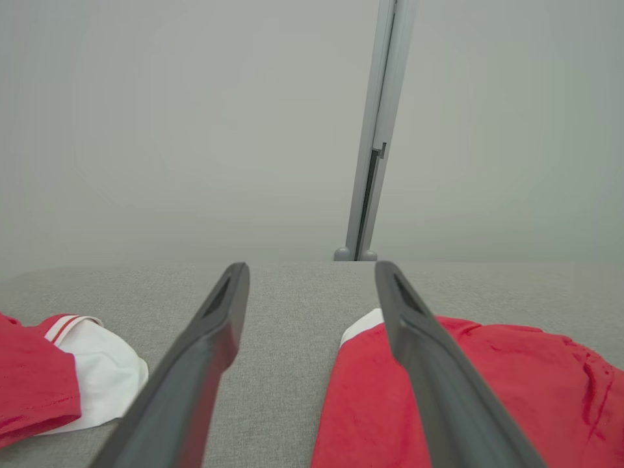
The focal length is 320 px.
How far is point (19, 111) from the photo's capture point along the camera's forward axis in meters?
0.61

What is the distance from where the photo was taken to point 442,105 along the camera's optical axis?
2.218ft

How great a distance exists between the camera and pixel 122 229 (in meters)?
0.73

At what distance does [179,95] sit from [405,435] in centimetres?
67.4

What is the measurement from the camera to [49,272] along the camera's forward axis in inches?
16.85

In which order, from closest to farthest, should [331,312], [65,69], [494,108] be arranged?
1. [331,312]
2. [65,69]
3. [494,108]

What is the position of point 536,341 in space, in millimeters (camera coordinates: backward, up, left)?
(-247, -88, -184)

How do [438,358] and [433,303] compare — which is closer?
[438,358]

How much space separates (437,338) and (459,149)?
74.4cm

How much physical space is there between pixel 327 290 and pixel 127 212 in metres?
0.55

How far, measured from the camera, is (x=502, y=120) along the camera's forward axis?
27.34 inches

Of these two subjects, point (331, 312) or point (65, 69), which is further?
point (65, 69)

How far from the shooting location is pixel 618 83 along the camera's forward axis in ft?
2.20

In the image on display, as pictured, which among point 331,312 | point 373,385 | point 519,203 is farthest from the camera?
point 519,203

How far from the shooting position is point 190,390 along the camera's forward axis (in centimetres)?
6.4

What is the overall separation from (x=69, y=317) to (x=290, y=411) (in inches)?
8.26

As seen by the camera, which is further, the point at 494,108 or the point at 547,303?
the point at 494,108

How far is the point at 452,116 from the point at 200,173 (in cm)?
55.8

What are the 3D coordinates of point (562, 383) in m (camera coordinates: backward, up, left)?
(-0.217, -0.110, -0.185)

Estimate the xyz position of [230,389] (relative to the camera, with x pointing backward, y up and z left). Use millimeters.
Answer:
(-252, -126, 66)

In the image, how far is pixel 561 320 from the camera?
0.37 m

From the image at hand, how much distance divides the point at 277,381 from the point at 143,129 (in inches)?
23.63

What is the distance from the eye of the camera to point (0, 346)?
0.727ft
